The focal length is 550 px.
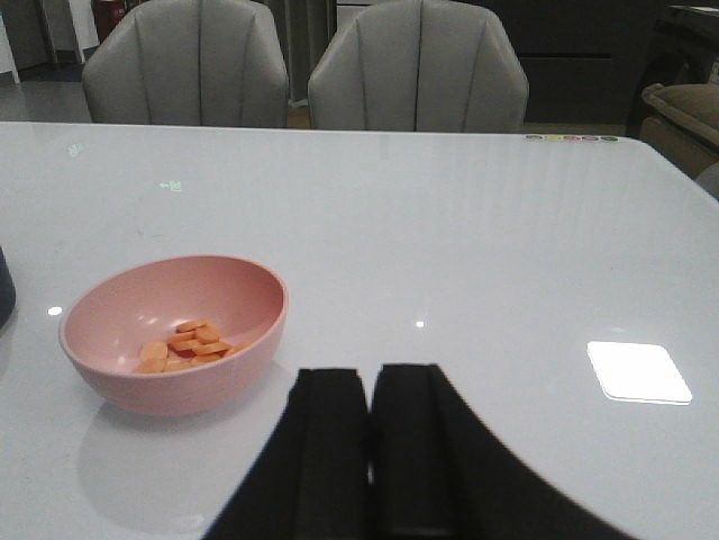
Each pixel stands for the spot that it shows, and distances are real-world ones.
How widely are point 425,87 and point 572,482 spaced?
99.9 centimetres

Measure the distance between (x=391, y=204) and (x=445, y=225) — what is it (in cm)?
8.2

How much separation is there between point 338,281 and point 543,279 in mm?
178

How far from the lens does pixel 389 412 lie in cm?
9.6

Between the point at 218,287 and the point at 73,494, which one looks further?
the point at 218,287

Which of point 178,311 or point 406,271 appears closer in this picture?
point 178,311

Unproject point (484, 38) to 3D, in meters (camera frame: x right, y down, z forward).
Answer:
(0.240, -0.437, 1.105)

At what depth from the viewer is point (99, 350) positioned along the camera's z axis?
0.344 m

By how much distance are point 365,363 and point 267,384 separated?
0.222ft

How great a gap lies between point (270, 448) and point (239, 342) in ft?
1.037

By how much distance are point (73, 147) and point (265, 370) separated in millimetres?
684

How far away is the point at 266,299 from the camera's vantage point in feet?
1.259

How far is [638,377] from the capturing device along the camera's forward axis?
1.211 ft

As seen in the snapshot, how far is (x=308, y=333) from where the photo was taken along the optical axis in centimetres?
41.5

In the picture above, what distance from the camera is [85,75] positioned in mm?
1147

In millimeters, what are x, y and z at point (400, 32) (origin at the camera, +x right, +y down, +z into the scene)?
(76, -474, 1160)

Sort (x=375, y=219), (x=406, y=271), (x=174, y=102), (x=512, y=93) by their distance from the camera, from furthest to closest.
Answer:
(x=174, y=102), (x=512, y=93), (x=375, y=219), (x=406, y=271)

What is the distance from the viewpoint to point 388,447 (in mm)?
87

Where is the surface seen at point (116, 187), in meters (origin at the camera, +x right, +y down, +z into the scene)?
(-0.317, -0.091, 0.707)

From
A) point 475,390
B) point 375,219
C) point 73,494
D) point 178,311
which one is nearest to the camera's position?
point 73,494

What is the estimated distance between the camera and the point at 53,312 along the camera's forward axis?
45.1 cm

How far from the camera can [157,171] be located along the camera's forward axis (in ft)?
2.477
